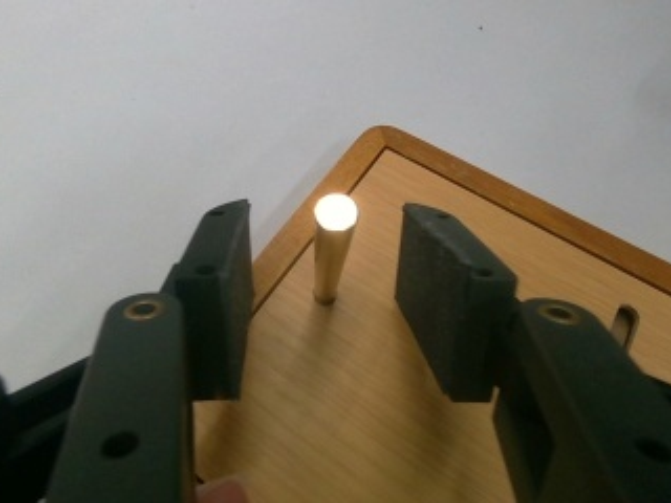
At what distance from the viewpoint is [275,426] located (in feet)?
0.325

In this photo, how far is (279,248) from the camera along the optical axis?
0.123m

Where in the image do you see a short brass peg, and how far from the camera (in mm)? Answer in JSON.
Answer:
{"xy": [334, 252], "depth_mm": 83}

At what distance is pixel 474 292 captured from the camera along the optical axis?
0.247 feet

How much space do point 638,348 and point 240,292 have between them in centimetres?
9.8

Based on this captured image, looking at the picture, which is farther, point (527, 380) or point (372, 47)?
point (372, 47)

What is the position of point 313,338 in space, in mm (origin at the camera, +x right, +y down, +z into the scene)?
(-6, 21, 110)

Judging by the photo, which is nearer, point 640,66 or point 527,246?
point 527,246

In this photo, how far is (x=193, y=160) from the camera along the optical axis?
0.160 meters

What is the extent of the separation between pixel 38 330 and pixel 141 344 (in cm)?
8.7

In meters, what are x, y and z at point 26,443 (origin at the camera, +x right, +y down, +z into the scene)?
(-0.042, 0.026, 0.058)

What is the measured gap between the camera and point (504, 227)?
13.1 cm

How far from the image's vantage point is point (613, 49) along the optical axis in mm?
215

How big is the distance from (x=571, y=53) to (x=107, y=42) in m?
0.203

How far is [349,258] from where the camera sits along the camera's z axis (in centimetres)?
12.1

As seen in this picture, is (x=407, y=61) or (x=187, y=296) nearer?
(x=187, y=296)

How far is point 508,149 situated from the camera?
17.7 cm

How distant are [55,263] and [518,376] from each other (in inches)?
5.26
